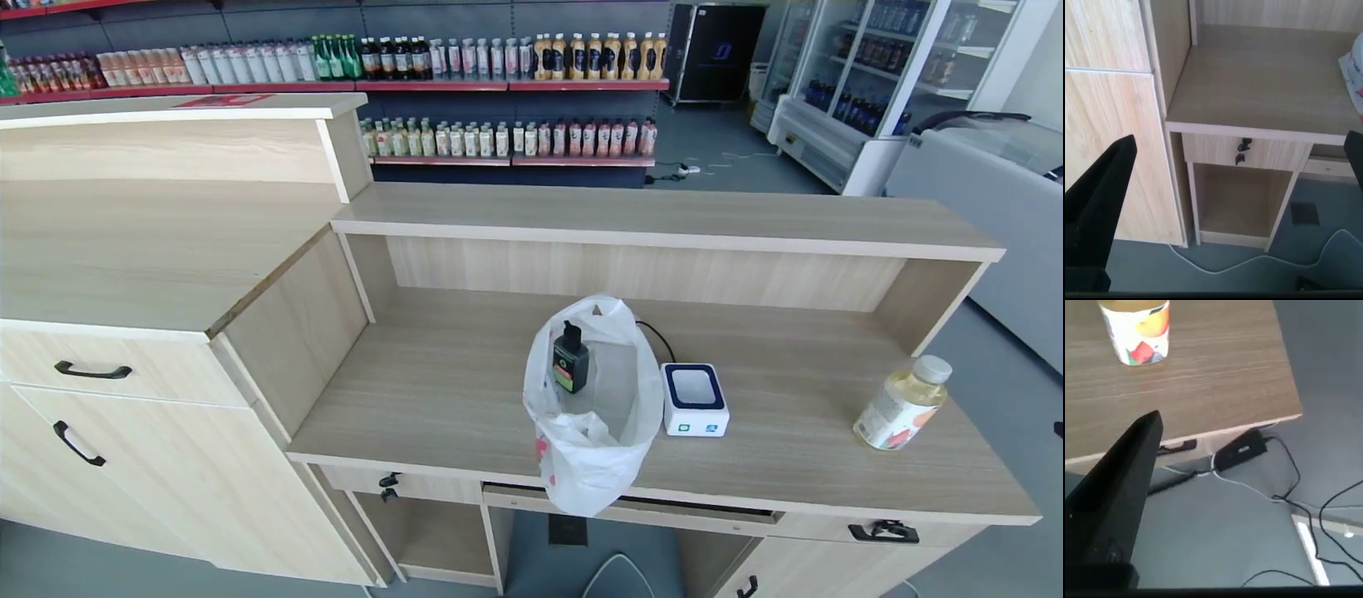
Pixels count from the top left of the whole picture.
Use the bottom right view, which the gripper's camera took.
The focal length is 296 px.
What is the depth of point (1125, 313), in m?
0.235
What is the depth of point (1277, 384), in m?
0.419
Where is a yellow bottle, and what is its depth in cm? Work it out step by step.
Location: (1134, 317)
Endpoints: (1104, 318), (1169, 318)
Apparent span = 1169 - 1104 = 65 px
Actual span ≈ 5.4 cm
Distance = focal length * actual span / apparent span = 296 * 5.4 / 65 = 24.6 cm
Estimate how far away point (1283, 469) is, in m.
1.172
